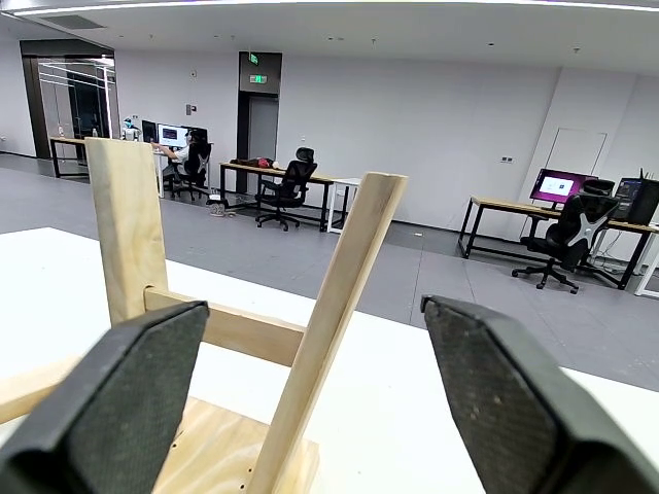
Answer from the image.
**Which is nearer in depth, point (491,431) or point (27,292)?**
point (491,431)

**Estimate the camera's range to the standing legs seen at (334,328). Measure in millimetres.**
~155 mm

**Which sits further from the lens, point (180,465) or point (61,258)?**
point (61,258)

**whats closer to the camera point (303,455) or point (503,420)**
point (503,420)

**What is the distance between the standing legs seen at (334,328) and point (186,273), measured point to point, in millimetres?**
~459 mm

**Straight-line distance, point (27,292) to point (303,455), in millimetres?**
~460 mm

